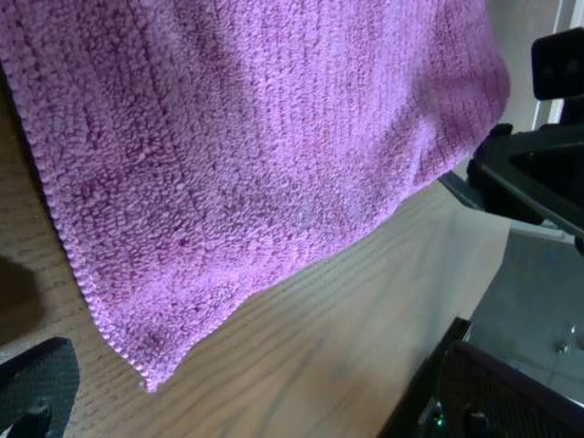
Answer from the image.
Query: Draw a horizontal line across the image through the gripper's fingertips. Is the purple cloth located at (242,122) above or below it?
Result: Above.
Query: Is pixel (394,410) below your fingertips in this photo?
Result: Yes.
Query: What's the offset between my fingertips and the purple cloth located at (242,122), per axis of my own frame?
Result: Left by 0.004m / up by 0.041m / forward by 0.070m.
